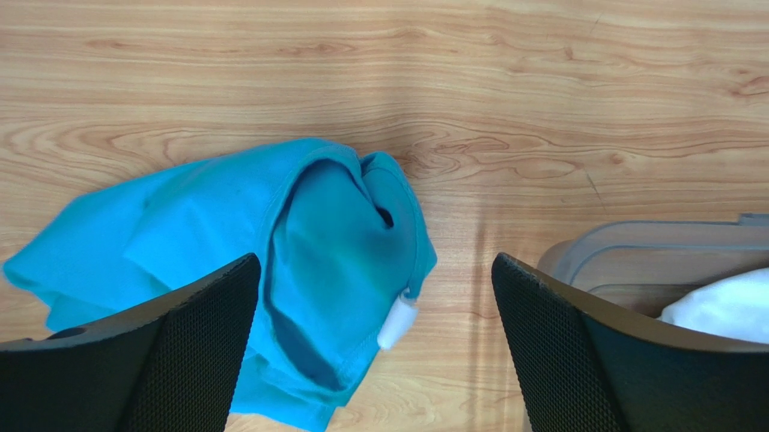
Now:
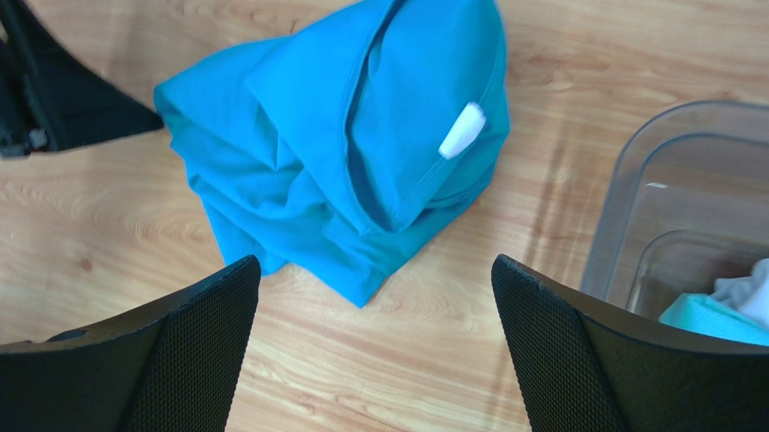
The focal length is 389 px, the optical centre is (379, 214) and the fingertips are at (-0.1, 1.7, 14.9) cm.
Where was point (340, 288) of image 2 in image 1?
[295, 423]
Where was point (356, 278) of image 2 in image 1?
[309, 412]
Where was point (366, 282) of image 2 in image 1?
[321, 411]
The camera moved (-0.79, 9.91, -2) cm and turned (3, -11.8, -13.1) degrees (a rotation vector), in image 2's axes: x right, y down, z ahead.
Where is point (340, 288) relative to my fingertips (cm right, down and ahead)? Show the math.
In image 1: (295, 423)
Lens distortion: small
Corrected for the turn = (295, 423) rotated by (-3, 11.8, 13.1) degrees = (328, 426)
Shift in y = 426 - 288 = 138 px
Pixels from centre = 426 - 214 = 212 px
Depth = (focal length * move down - pixels from centre * move ahead) / shift = (389 * 9.91 - 212 * (-2)) / 138 = (3854.99 - (-424)) / 138 = 4278.99 / 138 = 31.0 cm
Right of the camera = (x - centre x) * depth / focal length = (340 - 379) * 31.0 / 389 = -3.1 cm
Down from the camera = (y - centre y) * depth / focal length = (288 - 214) * 31.0 / 389 = 5.9 cm
From the fingertips = (right, down, depth) - fingertips = (-3.1, 5.9, 31.0) - (-0.1, 1.7, 14.9) = (-3.0, 4.2, 16.1) cm
Between the fingers? no
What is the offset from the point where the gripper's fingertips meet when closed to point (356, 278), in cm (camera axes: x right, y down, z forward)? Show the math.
In image 1: (309, 412)
Lens distortion: small
Corrected for the turn = (309, 412) rotated by (-3, 11.8, 13.1) degrees = (343, 420)
Shift in y = 420 - 278 = 142 px
Pixels from centre = 420 - 214 = 206 px
Depth = (focal length * move down - pixels from centre * move ahead) / shift = (389 * 9.91 - 206 * (-2)) / 142 = (3854.99 - (-412)) / 142 = 4266.99 / 142 = 30.0 cm
Right of the camera = (x - centre x) * depth / focal length = (356 - 379) * 30.0 / 389 = -1.8 cm
Down from the camera = (y - centre y) * depth / focal length = (278 - 214) * 30.0 / 389 = 4.9 cm
From the fingertips = (right, down, depth) - fingertips = (-1.8, 4.9, 30.0) - (-0.1, 1.7, 14.9) = (-1.7, 3.2, 15.1) cm
Between the fingers? no
